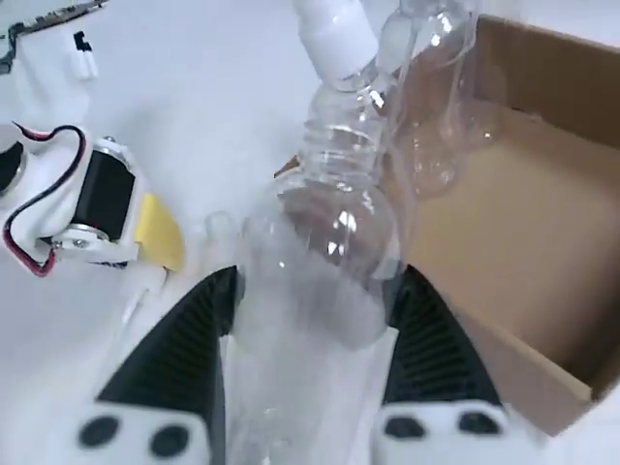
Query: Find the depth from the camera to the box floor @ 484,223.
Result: That's 232 mm.
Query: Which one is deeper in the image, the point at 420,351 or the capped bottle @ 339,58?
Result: The capped bottle @ 339,58 is the more distant one.
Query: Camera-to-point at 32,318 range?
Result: 257 mm.
